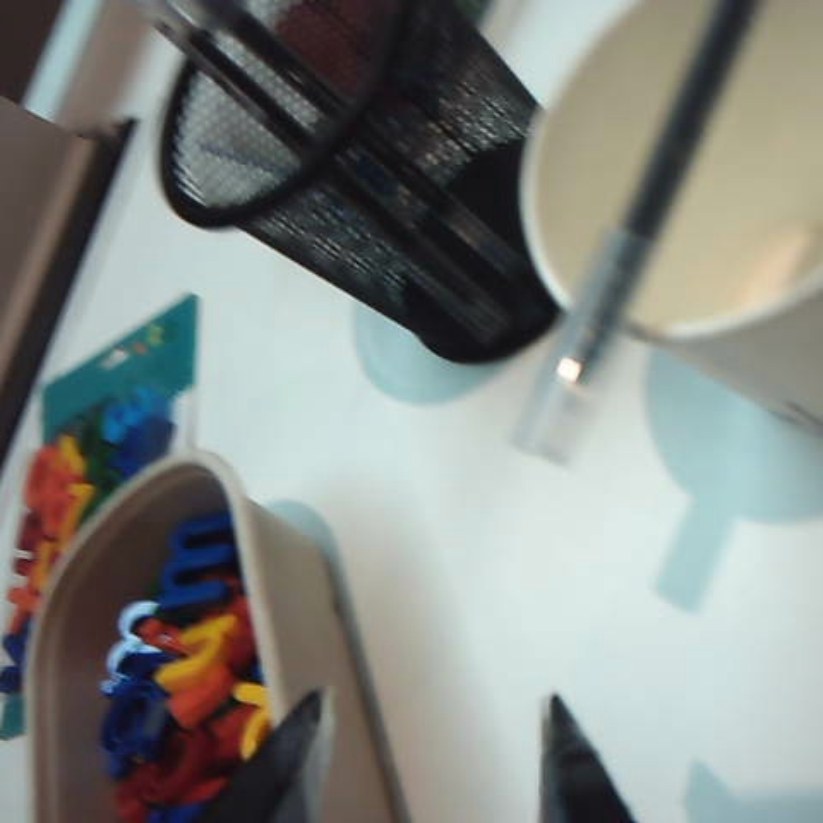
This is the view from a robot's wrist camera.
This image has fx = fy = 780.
[request] Can you tell me if the pen at (631, 239) is right or left of the container at (348, 165) in this shot?
[reply] right
[request] Taking the container at (348, 165) as the reference, is the pen at (631, 239) closer or farther from the camera's point of view?
[reply] closer
[request] I need the gripper to get closer to the container at (348, 165). In the image, should it go down or up?
[reply] up
[request] down or up in the image to bring the gripper closer to the pen at (631, 239)?
[reply] up
